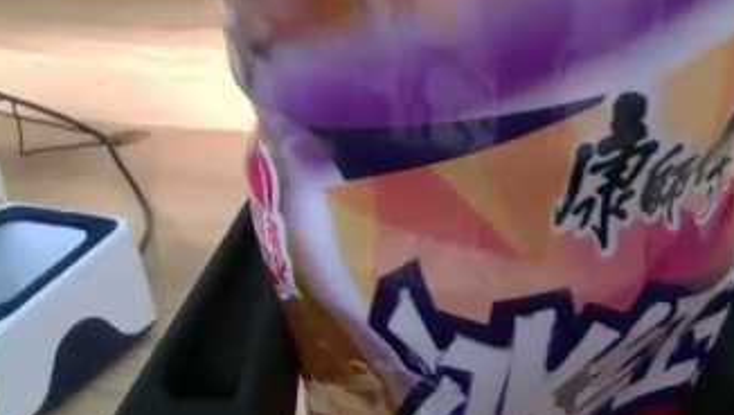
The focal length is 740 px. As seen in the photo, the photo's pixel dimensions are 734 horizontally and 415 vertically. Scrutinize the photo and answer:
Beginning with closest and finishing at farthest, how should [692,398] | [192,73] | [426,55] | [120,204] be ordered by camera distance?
[426,55]
[692,398]
[120,204]
[192,73]

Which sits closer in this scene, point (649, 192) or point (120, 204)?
point (649, 192)

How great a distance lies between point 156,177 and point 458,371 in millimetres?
617

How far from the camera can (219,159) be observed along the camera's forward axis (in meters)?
0.69

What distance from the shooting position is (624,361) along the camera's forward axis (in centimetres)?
7.9

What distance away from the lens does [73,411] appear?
367 mm

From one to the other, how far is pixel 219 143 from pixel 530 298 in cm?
67.7

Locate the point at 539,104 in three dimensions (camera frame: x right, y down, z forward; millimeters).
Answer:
(15, -9, 65)

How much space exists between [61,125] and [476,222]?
0.82 meters

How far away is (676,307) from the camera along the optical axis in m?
0.08

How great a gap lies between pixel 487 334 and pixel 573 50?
30 millimetres

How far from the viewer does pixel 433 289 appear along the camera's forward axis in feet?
0.25

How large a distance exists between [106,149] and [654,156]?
0.72m

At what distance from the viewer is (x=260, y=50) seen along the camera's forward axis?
0.242 feet

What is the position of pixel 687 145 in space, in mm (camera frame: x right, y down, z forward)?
(30, -6, 68)

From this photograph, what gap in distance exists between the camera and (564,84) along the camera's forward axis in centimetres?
6.4

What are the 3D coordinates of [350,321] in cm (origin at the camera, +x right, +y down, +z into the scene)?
(-0.2, 1.3, 8.2)

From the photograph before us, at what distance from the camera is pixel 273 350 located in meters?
0.09

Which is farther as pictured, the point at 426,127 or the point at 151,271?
the point at 151,271

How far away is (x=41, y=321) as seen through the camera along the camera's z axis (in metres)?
0.36

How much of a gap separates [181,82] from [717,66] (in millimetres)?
730

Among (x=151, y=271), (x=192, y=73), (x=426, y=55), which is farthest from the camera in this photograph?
(x=192, y=73)

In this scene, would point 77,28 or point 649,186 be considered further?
point 77,28
